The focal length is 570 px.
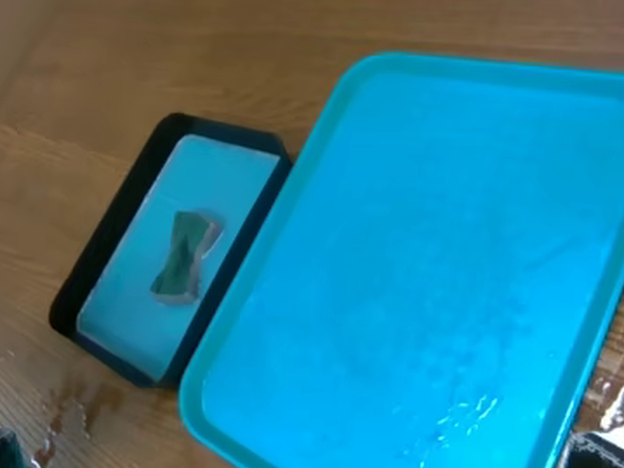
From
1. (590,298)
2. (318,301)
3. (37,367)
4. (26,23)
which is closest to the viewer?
(590,298)

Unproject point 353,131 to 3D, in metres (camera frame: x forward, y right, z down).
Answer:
(0.565, 0.041, -0.101)

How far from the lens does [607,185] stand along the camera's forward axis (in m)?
0.436

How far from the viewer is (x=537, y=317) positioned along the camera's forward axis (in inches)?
16.34

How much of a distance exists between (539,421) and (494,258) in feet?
0.416

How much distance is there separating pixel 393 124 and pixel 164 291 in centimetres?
28.0

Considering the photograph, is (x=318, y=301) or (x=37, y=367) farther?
(x=37, y=367)

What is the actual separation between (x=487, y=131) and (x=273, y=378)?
28.4 centimetres

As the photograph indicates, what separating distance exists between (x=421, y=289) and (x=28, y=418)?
1.429ft

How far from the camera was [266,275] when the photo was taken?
531 millimetres

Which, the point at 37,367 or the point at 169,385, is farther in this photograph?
the point at 37,367

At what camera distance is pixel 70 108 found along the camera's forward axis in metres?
0.810

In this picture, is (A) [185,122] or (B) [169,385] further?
(A) [185,122]

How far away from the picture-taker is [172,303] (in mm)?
560

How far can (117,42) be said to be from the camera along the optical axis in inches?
32.89

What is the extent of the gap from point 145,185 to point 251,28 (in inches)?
9.48

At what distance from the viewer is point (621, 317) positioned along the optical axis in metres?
0.393

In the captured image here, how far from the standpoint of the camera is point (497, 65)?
50.9cm

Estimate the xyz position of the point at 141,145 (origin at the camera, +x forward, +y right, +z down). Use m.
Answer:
(0.702, -0.213, -0.110)

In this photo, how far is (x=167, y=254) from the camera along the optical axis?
1.941 ft

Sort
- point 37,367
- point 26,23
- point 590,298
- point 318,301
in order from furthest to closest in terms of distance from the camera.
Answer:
point 26,23
point 37,367
point 318,301
point 590,298

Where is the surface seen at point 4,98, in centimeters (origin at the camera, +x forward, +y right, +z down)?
(91.3, -50.6, -22.3)

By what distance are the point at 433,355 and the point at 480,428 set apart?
0.207 feet
